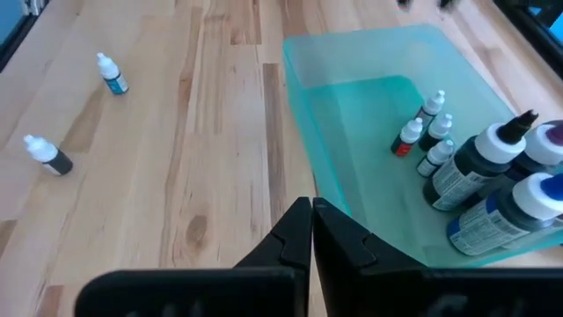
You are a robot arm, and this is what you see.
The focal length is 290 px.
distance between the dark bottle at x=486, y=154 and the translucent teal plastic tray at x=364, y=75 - 19 centimetres.
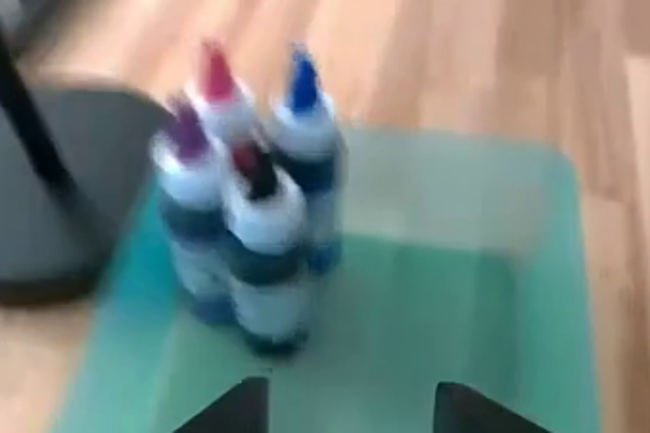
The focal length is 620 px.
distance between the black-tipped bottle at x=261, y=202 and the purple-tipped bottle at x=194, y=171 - 3 centimetres.
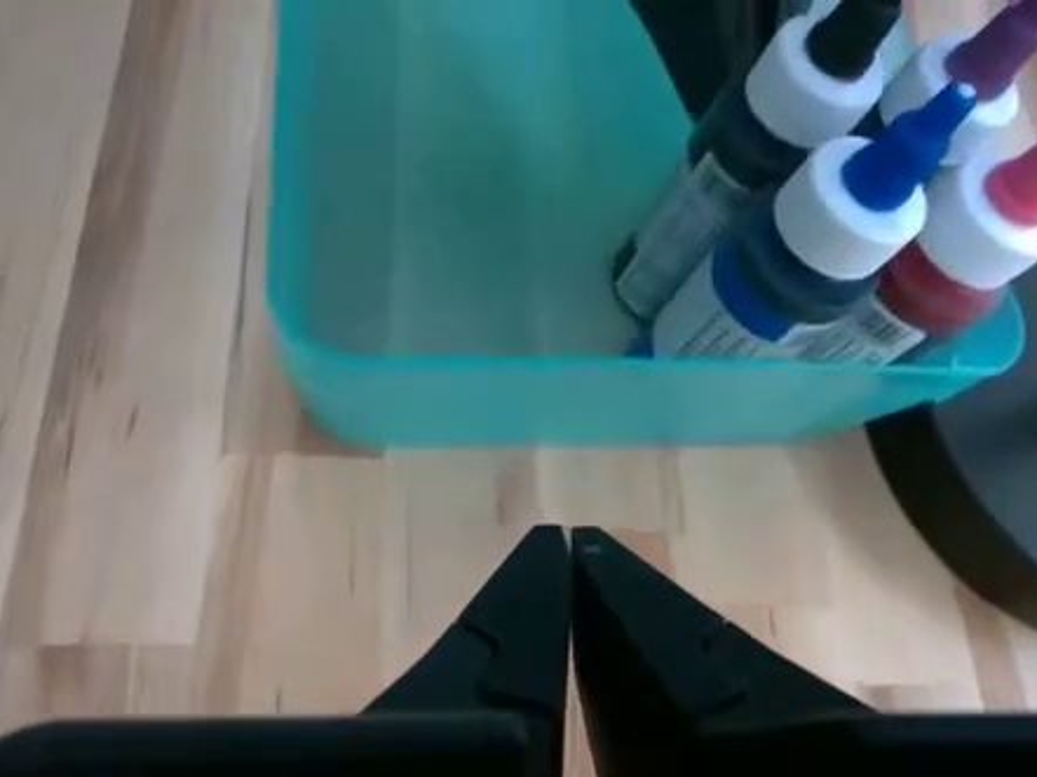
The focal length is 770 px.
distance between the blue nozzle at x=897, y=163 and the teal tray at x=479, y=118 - 16 centimetres.
